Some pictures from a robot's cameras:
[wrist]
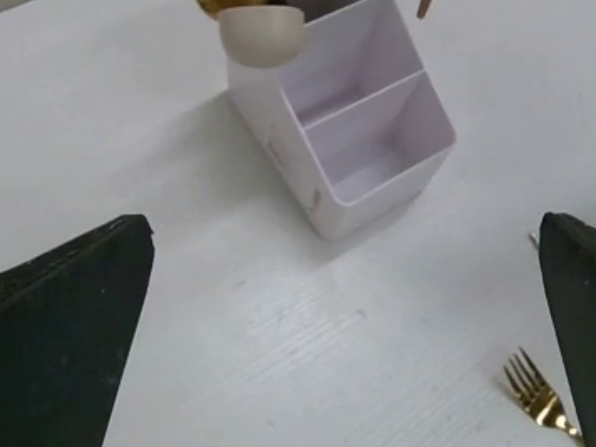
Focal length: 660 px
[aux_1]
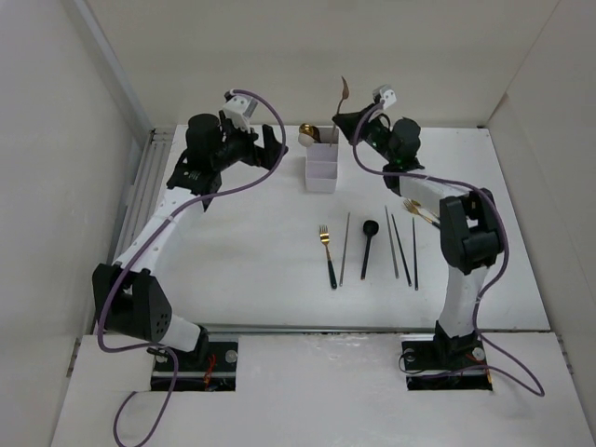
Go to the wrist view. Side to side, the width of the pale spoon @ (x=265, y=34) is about four centimetres.
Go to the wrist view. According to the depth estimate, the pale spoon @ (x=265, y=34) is thirty-three centimetres from the camera.
